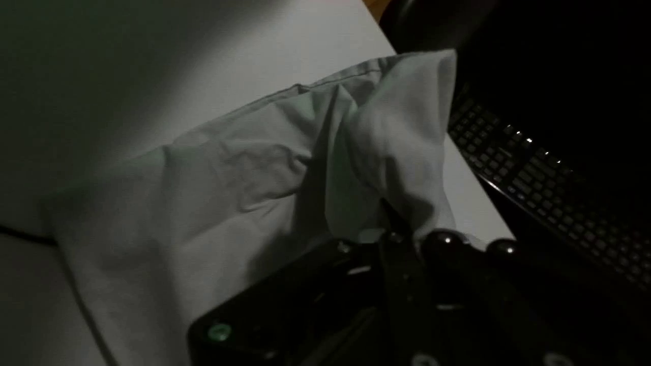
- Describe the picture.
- In a dimly lit scene, a black gripper is at a wrinkled pale cloth on a light table, with a black keyboard off to the right.
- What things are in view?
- A pale cloth, a light-coloured table, a black keyboard, a dark cable and a black gripper are in view.
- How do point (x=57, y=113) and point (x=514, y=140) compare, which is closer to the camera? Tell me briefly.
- Point (x=57, y=113), by the look of it.
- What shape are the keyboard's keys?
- The keys are small and roughly rectangular.
